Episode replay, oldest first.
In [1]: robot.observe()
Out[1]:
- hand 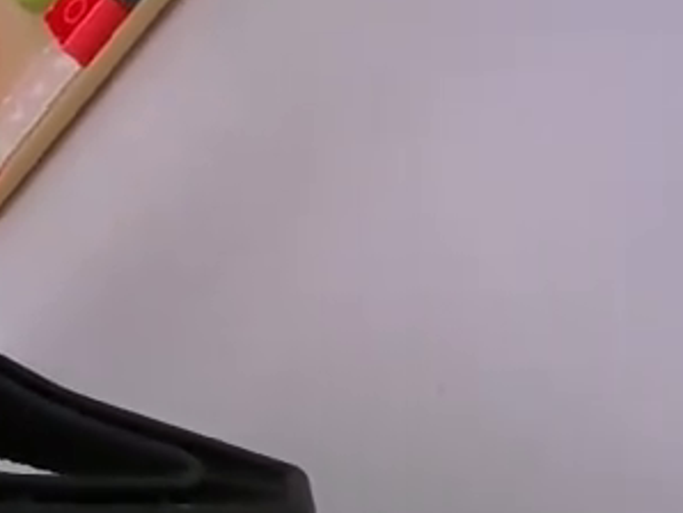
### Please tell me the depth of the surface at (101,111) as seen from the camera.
15.6 in

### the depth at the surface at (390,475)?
10.2 in

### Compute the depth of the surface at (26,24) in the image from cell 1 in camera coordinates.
17.3 in

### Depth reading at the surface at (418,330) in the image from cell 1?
10.7 in

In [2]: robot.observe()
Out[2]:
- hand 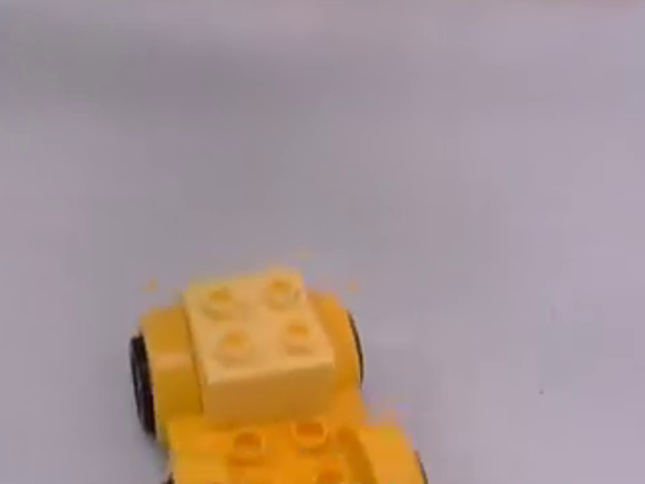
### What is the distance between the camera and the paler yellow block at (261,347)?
7.4 in

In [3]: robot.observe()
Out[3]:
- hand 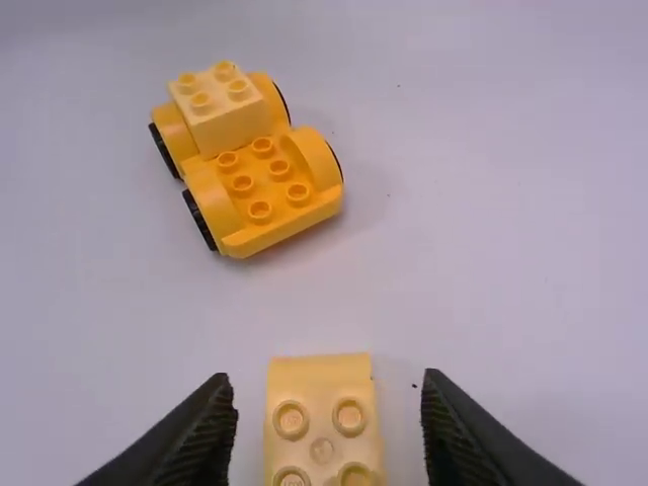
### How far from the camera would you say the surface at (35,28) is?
11.1 in

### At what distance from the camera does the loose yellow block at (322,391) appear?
4.3 in

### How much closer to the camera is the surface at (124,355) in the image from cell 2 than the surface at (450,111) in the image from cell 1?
2.5 in

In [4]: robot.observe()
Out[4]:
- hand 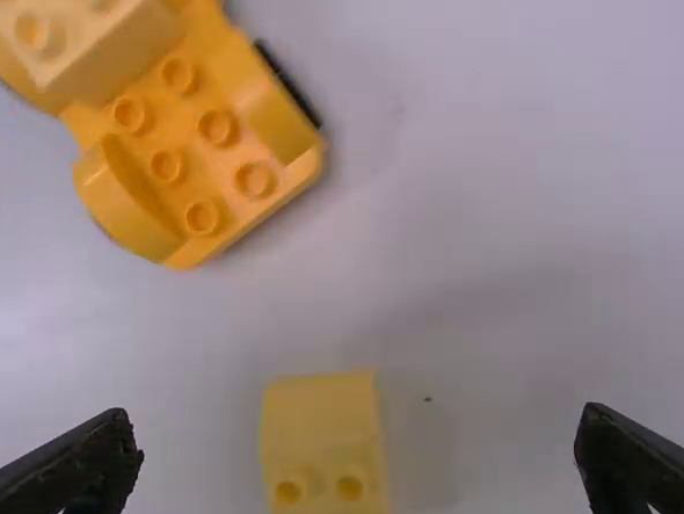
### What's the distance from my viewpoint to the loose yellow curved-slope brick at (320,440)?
4.5 in

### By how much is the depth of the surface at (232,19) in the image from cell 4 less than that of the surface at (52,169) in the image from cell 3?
2.7 in

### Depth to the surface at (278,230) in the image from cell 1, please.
12.4 in

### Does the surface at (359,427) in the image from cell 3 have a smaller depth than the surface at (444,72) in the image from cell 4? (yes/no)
yes

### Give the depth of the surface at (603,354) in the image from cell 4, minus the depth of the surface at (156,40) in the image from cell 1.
-10.5 in

